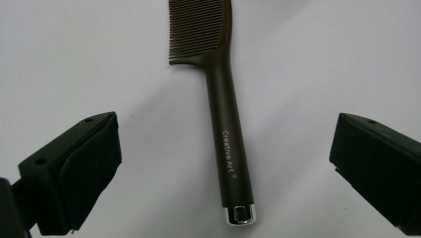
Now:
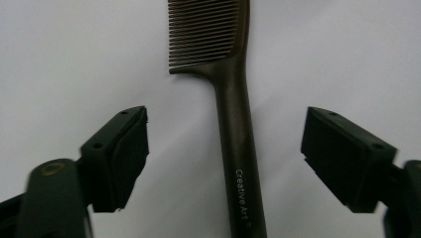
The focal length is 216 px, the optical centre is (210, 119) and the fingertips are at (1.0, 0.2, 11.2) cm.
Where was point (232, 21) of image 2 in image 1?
[219, 16]
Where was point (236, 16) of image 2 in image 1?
[222, 12]
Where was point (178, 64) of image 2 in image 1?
[175, 57]
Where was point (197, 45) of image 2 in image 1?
[190, 38]
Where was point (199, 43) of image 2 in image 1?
[192, 38]
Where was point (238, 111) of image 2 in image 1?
[225, 97]
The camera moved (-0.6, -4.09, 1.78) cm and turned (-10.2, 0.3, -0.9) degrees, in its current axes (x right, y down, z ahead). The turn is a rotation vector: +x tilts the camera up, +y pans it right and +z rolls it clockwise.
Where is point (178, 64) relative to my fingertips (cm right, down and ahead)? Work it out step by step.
Match in image 1: (175, 57)
Lens distortion: small
With the camera's turn undone = (175, 57) rotated by (10.2, -0.3, 0.9) degrees = (173, 12)
Disparity in y = 12 - 64 = -52 px
Pixels from centre = 12 - 119 = -107 px
Depth = (focal length · move down - pixels from centre · move ahead) / disparity = (216 · (-4.09) - (-107) · 1.78) / (-52) = (-883.44 - (-190.46)) / (-52) = -692.98 / (-52) = 13.3 cm
Right of the camera = (x - centre x) · depth / focal length = (178 - 210) · 13.3 / 216 = -2.0 cm
Down from the camera = (y - centre y) · depth / focal length = (64 - 119) · 13.3 / 216 = -3.4 cm
Offset = (right, down, depth) - fingertips = (-2.0, -3.4, 13.3) - (1.0, 0.2, 11.2) = (-3.0, -3.6, 2.1) cm
Between the fingers? no
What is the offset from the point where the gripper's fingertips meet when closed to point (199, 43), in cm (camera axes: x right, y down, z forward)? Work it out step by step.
Match in image 1: (192, 38)
Lens distortion: small
With the camera's turn undone = (192, 38) rotated by (10.2, -0.3, 0.9) degrees = (191, -10)
Disparity in y = -10 - 43 = -53 px
Pixels from centre = -10 - 119 = -129 px
Depth = (focal length · move down - pixels from centre · move ahead) / disparity = (216 · (-4.09) - (-129) · 1.78) / (-53) = (-883.44 - (-229.62)) / (-53) = -653.82 / (-53) = 12.3 cm
Right of the camera = (x - centre x) · depth / focal length = (199 - 210) · 12.3 / 216 = -0.6 cm
Down from the camera = (y - centre y) · depth / focal length = (43 - 119) · 12.3 / 216 = -4.3 cm
Offset = (right, down, depth) - fingertips = (-0.6, -4.3, 12.3) - (1.0, 0.2, 11.2) = (-1.6, -4.5, 1.1) cm
Between the fingers? no
